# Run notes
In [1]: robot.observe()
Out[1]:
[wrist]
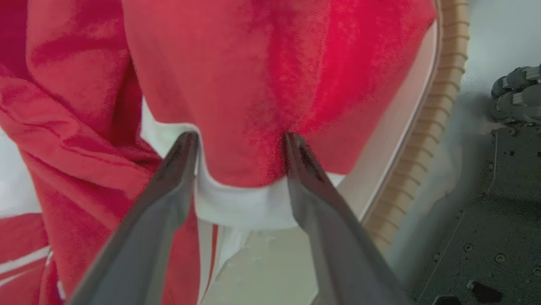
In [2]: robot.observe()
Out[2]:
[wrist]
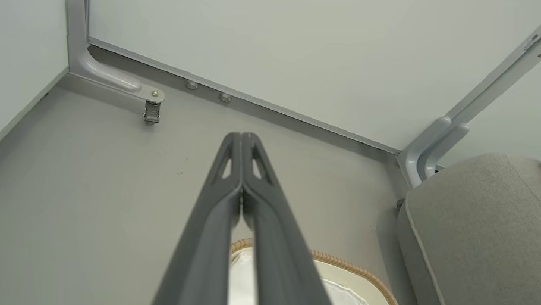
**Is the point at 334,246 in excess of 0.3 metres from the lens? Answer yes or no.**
yes

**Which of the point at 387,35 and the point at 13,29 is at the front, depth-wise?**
the point at 13,29

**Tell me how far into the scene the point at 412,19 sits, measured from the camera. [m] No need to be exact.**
0.61 metres

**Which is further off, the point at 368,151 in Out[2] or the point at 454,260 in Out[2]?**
the point at 368,151 in Out[2]

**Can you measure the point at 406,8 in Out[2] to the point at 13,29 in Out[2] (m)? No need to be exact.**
0.68 metres

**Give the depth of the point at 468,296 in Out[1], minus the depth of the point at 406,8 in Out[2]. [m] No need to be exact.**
-0.32 metres

